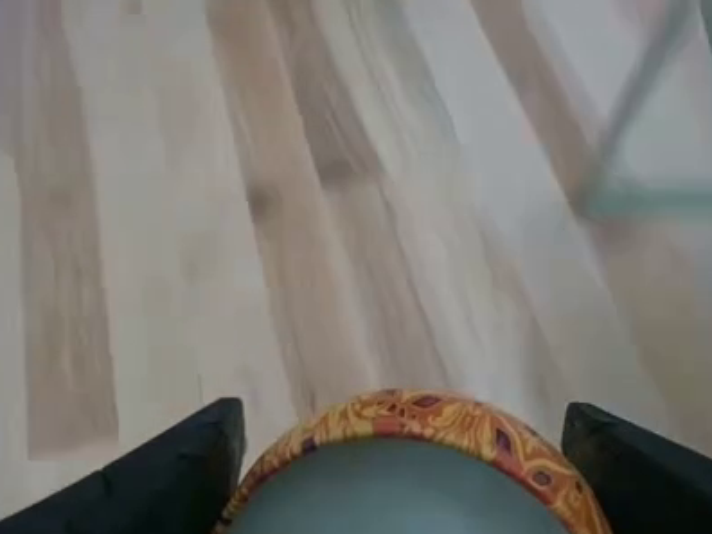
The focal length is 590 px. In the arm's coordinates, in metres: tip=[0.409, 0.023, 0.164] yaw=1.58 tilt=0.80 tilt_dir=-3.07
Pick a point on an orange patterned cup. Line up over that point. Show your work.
Orange patterned cup: at (414, 522)
Where the gripper would land: (404, 425)
Offset right in the picture: about 0.001 m
Offset up in the picture: about -0.020 m
Picture right, in the arm's axes = (cos(yaw), sin(yaw)) = (cos(1.58), sin(1.58)) = (-0.009, 1.000)
Picture up, in the arm's axes = (-sin(yaw), cos(yaw)) = (-1.000, -0.009)
Move = offset right * picture right + offset up * picture up = 0.001 * (-0.009, 1.000) + (-0.020) * (-1.000, -0.009) = (0.020, 0.001) m
Goal = tip + move = (0.409, 0.023) + (0.020, 0.001) = (0.429, 0.024) m
Distance to move = sqrt(0.020^2 + 0.001^2) = 0.02002 m
Lined up before the move (within 0.02 m)? 0.02002 >= 0.02, so no
